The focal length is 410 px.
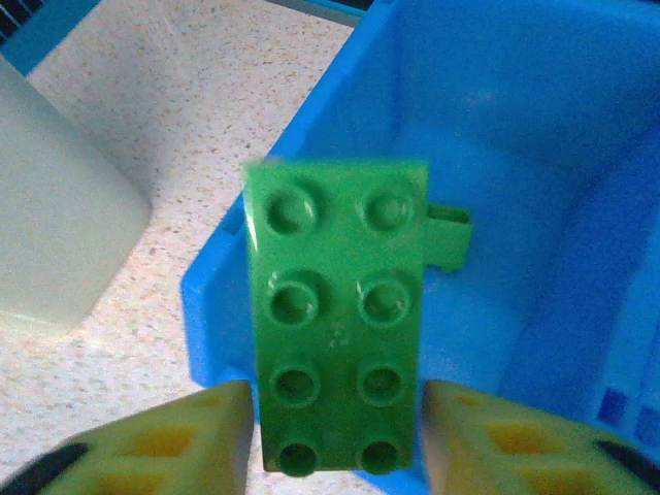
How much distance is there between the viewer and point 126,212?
266 millimetres

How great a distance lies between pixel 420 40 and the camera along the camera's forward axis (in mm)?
233

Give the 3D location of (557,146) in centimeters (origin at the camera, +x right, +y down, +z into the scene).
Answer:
(14.0, -6.5, 24.8)

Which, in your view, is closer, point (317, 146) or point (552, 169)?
point (317, 146)

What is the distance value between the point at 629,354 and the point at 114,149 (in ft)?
1.16

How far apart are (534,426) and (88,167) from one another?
0.25m

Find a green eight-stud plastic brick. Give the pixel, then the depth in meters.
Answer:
(335, 309), 0.082 meters

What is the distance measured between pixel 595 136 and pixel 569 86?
0.04 m

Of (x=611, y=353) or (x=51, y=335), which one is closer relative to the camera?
(x=611, y=353)

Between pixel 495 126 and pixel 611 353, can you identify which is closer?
pixel 611 353

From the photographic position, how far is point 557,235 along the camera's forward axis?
0.25 metres

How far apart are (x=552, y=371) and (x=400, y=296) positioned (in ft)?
0.39

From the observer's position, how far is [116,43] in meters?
0.37

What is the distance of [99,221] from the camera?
24.8 centimetres

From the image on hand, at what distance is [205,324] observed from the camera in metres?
0.16

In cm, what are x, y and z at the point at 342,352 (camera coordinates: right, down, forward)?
(0.2, 2.1, 8.4)

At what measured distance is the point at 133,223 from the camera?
276 mm

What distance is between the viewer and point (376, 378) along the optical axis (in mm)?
86
